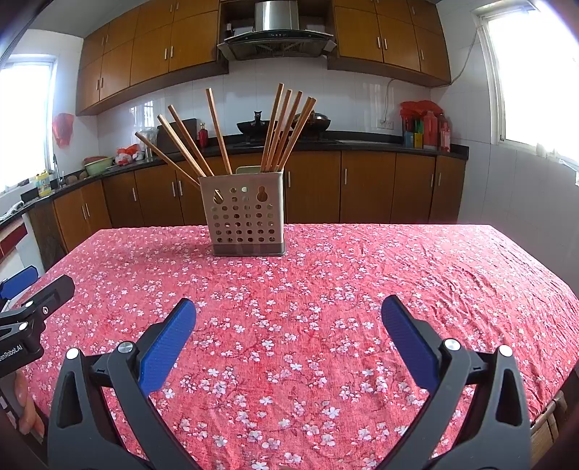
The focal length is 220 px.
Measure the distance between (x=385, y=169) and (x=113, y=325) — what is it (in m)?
1.640

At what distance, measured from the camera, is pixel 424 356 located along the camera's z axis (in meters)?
0.062

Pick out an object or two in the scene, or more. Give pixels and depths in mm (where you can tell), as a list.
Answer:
- dark countertop (362, 144): 1431 mm
- wooden chopsticks (217, 131)
- red floral tablecloth (325, 307): 264 mm

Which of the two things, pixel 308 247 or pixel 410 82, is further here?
pixel 410 82

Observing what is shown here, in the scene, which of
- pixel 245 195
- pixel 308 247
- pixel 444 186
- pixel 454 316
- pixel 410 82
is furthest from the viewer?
pixel 410 82

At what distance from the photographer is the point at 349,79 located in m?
1.630

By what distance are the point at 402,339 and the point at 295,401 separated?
0.129m

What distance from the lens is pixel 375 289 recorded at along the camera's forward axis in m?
0.289

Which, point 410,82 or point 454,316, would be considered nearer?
point 454,316

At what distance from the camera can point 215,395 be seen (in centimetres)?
15.5

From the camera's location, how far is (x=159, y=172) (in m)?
1.362

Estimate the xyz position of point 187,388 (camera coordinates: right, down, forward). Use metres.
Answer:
(-0.095, 0.144, 0.156)

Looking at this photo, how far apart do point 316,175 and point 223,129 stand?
1.003 m

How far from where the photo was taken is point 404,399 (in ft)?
0.459

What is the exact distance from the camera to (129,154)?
168.7cm

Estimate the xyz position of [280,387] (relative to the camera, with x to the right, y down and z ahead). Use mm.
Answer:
(-8, 137, 167)

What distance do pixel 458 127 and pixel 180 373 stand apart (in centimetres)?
232.0

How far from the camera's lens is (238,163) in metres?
1.385
